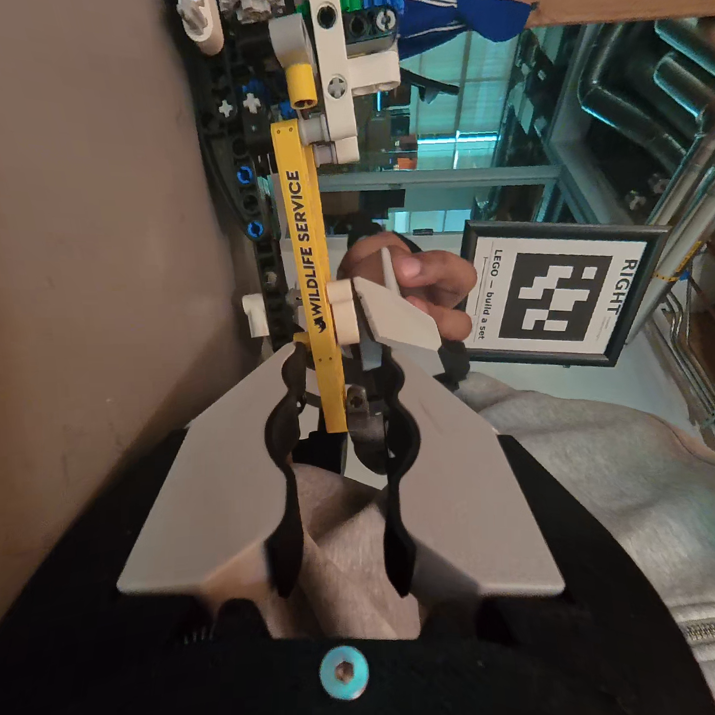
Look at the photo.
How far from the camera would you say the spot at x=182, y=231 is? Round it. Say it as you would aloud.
twelve centimetres
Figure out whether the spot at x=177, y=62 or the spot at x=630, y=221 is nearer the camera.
the spot at x=177, y=62
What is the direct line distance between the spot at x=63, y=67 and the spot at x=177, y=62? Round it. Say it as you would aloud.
five centimetres
